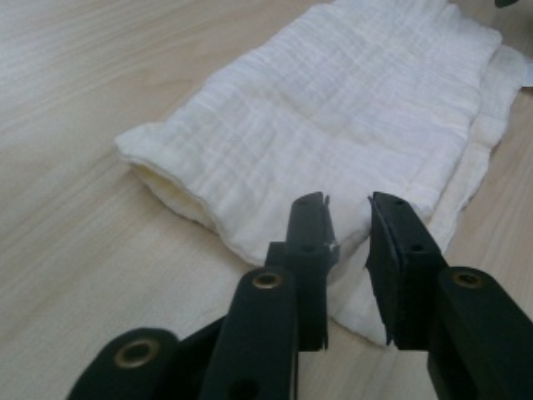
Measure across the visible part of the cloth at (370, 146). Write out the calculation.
Physical size ≈ 14.3 cm
Edges: (240, 59), (462, 207)
Size in pixels = √((462 − 240)² + (207 − 59)²) = 267 px
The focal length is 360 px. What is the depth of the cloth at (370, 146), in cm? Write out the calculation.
Distance from the camera = focal length × physical size / size in pixels = 360 × 14.3 / 267 = 19.3 cm
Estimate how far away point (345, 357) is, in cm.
13.8
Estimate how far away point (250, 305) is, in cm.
6.1
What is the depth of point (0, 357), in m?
0.113
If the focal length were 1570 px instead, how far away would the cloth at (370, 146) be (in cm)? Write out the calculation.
Distance from the camera = focal length × physical size / size in pixels = 1570 × 14.3 / 267 = 84.1 cm
